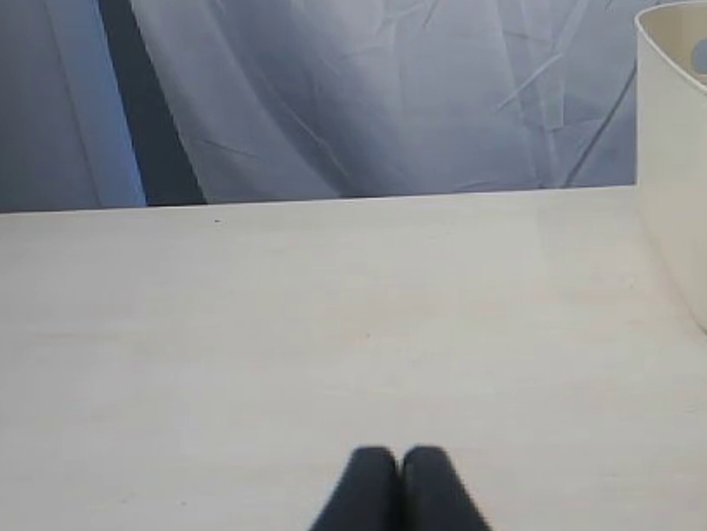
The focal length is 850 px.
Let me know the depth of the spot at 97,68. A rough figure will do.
1002 millimetres.
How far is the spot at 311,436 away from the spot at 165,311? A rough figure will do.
172 millimetres.
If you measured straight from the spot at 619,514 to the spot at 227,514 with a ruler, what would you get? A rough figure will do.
175 millimetres.
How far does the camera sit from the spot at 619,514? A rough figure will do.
368 millimetres.
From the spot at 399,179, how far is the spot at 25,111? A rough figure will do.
477 millimetres.
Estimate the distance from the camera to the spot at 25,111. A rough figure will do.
1048 millimetres.
